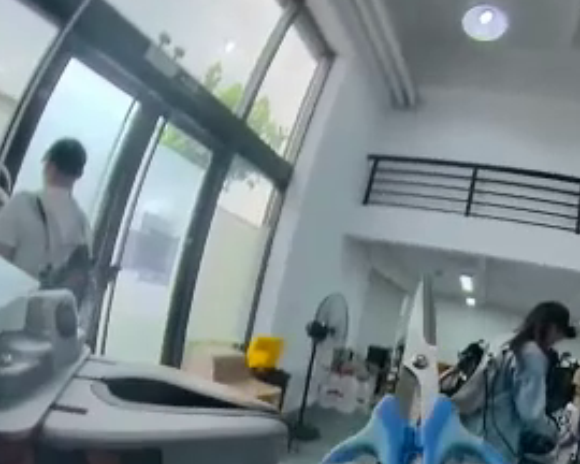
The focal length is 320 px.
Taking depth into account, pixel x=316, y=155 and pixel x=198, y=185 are 1.4 m apart.
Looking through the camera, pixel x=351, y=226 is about 4.5 m away.
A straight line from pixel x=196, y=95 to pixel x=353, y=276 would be 3.1 m long.
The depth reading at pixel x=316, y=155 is 3.7 m.
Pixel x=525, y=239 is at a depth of 3.1 m.
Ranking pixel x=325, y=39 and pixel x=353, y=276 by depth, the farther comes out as pixel x=353, y=276.
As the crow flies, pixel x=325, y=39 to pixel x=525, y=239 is 3.5 m.
